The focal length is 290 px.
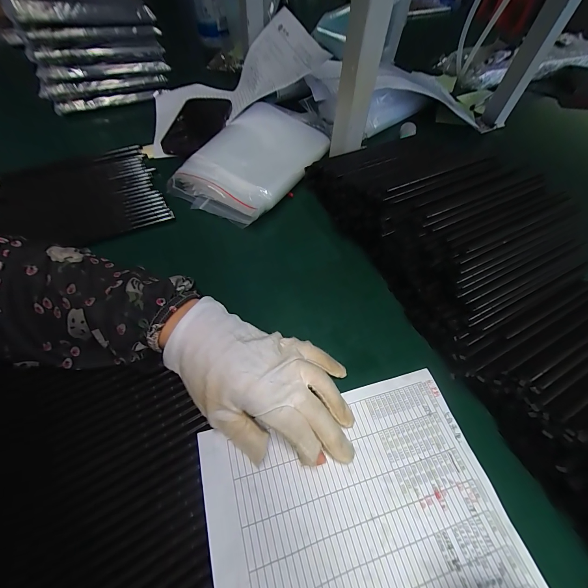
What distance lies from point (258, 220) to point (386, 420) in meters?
0.254

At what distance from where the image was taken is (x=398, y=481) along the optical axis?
0.224 metres

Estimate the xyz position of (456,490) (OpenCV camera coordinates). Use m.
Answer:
(0.123, 0.149, 0.222)

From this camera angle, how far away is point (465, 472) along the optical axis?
229 millimetres

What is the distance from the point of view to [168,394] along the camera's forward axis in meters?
0.244

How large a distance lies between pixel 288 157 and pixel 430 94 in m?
0.321

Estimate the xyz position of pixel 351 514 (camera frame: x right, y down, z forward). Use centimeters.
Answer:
(4.1, 15.8, 21.1)

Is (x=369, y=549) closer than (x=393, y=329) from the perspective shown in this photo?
Yes

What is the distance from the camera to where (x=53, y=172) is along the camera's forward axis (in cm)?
39.4

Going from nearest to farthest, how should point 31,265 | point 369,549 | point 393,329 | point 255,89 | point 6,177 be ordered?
1. point 369,549
2. point 31,265
3. point 393,329
4. point 6,177
5. point 255,89

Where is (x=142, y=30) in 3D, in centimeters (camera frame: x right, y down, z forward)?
(-24.0, -41.5, 46.3)

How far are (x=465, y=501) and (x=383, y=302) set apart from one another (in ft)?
0.582

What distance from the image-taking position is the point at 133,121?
530 mm

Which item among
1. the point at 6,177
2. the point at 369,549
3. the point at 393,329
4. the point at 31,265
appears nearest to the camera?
the point at 369,549

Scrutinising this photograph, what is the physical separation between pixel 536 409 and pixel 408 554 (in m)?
0.135

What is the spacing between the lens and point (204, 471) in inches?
8.28

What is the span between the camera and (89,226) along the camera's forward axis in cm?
38.2

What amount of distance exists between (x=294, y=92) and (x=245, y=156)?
0.811ft

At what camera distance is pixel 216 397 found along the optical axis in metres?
0.204

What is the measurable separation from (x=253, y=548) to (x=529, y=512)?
20.6 cm

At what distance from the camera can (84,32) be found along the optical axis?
0.437 meters

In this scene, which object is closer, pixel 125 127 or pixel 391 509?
pixel 391 509

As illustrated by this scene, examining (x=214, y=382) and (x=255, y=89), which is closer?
(x=214, y=382)
